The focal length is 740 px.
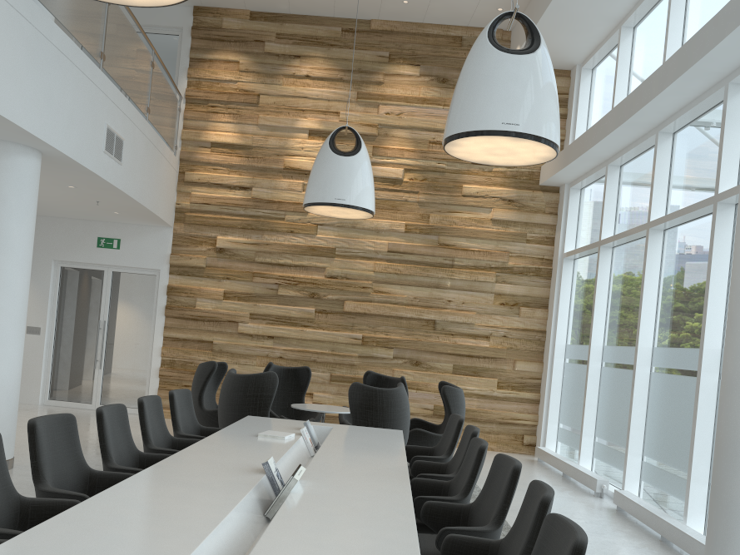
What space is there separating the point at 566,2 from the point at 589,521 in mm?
6547

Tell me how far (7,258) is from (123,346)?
17.6 feet

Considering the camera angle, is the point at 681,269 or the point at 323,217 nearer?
the point at 681,269

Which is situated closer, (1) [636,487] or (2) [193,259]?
(1) [636,487]

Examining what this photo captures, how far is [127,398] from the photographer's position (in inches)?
477

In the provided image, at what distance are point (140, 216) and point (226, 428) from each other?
20.2ft

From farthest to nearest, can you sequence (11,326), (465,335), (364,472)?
(465,335)
(11,326)
(364,472)

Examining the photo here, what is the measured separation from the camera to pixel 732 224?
22.0 ft

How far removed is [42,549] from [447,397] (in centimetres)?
637

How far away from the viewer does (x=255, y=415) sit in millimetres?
7508

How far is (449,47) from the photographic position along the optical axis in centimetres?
1215

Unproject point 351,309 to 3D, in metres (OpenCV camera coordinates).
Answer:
(-0.29, 0.51, 11.84)

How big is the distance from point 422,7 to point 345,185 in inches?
171

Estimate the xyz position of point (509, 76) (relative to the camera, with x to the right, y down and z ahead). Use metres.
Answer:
(0.99, -1.41, 5.33)

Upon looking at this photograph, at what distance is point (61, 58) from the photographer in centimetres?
719

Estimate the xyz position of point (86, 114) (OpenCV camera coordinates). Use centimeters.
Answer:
(-293, -167, 786)

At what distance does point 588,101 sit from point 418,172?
9.26ft

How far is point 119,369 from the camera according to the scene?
479 inches

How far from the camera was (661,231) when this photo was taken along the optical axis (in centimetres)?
830

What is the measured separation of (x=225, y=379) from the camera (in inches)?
307

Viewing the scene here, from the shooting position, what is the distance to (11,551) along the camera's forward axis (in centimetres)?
249

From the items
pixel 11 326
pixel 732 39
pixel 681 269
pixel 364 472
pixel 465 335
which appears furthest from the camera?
pixel 465 335

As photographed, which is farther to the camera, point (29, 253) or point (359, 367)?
point (359, 367)
